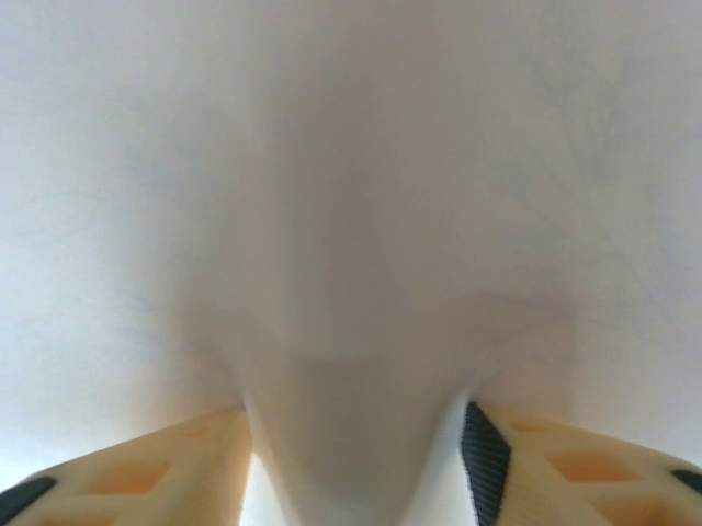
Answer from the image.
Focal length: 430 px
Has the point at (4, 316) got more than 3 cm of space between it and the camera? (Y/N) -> Y
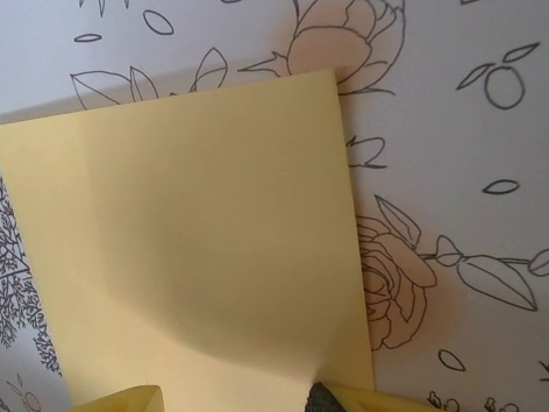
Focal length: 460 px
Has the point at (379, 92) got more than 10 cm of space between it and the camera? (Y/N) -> N
